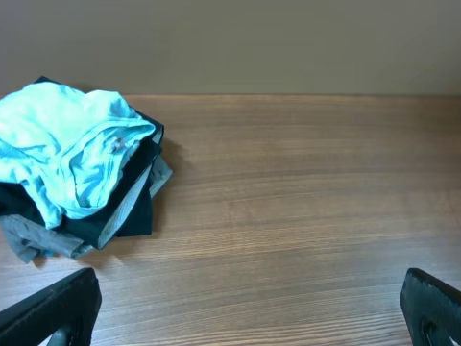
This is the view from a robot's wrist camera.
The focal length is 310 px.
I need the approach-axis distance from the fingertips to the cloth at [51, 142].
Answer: Roughly 326 millimetres ahead of the tips.
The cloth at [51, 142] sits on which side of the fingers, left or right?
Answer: From what I can see, left.
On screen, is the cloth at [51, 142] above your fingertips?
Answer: Yes.
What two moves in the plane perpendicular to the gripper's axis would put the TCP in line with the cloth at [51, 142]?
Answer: The gripper should go 275 millimetres to the left and 76 millimetres down.
